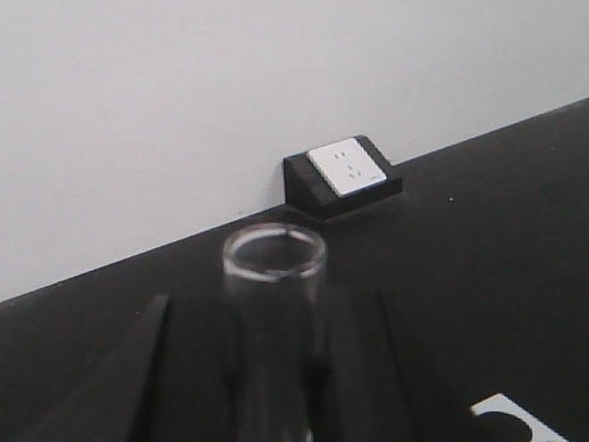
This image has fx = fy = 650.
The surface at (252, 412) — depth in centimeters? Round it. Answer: 10cm
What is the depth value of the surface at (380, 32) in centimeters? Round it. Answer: 96cm
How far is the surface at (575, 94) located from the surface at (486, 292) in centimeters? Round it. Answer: 77cm
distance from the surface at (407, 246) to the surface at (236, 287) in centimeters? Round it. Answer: 72cm
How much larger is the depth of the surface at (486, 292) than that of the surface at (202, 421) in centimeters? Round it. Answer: 62cm
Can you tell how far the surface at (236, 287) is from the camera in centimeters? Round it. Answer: 10cm
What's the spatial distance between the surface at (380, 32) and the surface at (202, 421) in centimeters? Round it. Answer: 93cm
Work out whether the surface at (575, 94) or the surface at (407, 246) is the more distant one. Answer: the surface at (575, 94)
